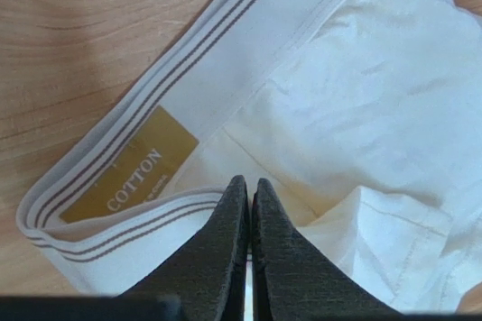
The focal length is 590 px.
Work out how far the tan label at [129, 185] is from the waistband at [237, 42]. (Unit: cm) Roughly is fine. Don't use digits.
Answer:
Seven centimetres
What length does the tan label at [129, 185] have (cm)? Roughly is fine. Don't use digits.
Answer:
Five centimetres
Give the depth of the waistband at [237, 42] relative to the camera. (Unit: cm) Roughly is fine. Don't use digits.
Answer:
Twenty-three centimetres
